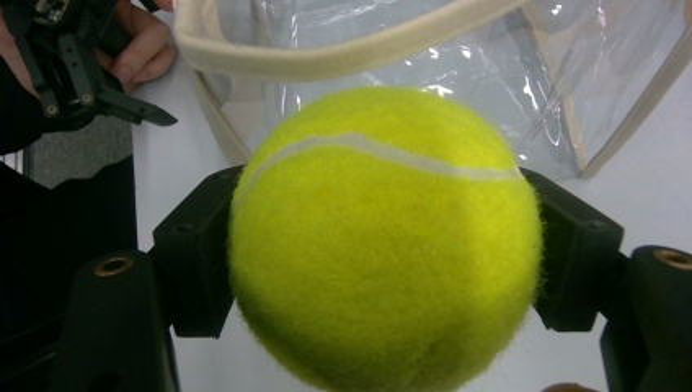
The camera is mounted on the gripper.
nearer to lens (the ball at 384,245 / the spot at 240,129):
The ball at 384,245
the spot at 230,201 observed depth:
0.085 metres
foreground pick, the spot at 687,218 vs the spot at 585,218:
The spot at 585,218
the spot at 666,180 distance from lens:
0.278 metres
